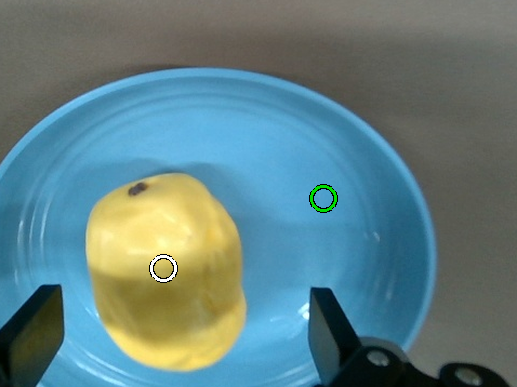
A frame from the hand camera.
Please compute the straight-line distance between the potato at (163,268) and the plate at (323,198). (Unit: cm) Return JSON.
{"answer_cm": 7.6}
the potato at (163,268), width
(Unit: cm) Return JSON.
{"answer_cm": 5.9}
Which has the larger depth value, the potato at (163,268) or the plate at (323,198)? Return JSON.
{"answer": "plate"}
